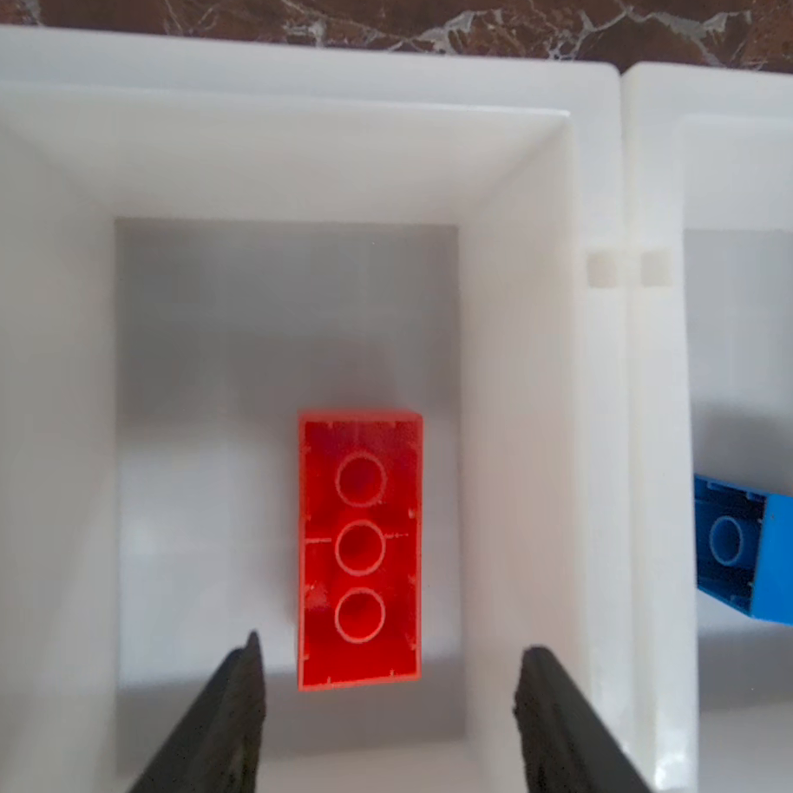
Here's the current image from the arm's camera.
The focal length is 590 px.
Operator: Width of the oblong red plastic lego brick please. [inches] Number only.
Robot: 1.2
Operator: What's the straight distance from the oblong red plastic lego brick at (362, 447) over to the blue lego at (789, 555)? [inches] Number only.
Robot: 4.7
